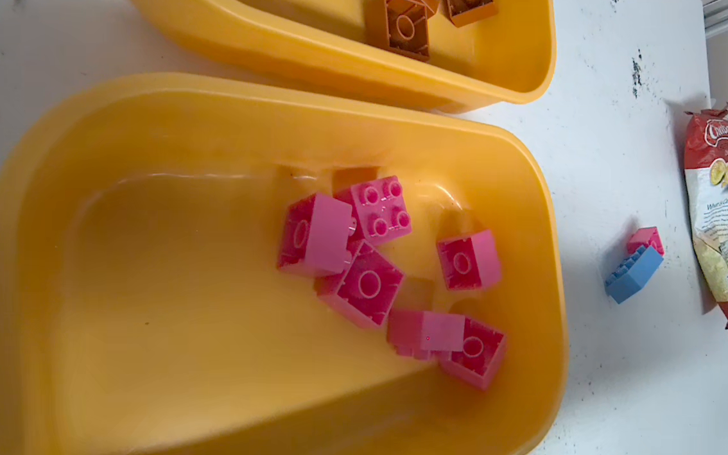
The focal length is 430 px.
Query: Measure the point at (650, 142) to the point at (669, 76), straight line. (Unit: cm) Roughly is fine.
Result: ~14 cm
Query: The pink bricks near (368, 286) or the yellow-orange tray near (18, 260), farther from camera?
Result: The pink bricks
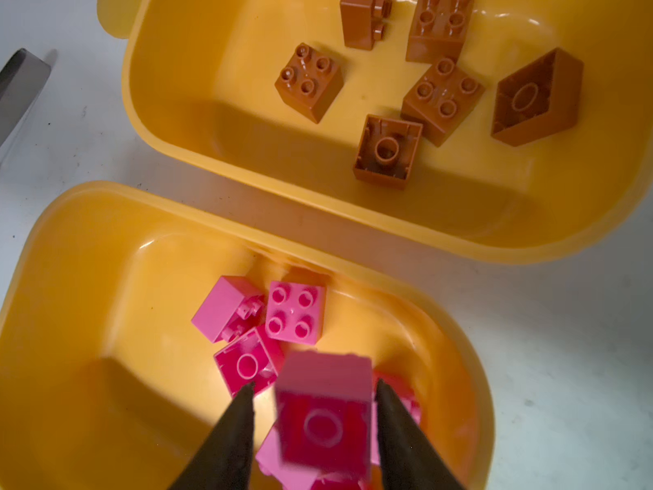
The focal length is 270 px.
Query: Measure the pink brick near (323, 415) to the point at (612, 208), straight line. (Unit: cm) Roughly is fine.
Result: ~12 cm
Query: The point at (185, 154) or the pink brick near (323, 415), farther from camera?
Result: The point at (185, 154)
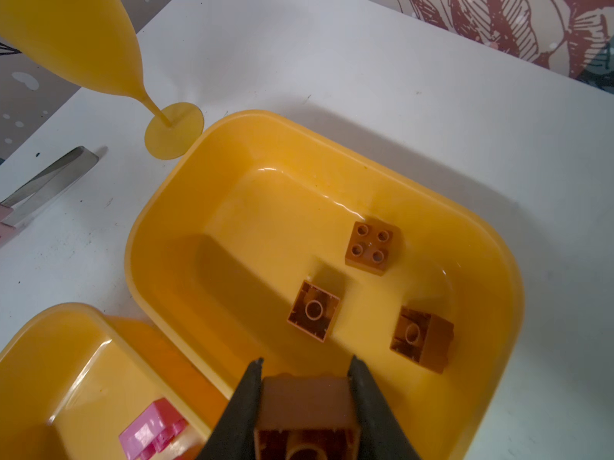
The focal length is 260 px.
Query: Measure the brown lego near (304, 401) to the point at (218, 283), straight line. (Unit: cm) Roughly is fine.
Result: ~18 cm
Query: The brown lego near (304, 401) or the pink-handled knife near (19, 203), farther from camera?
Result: The pink-handled knife
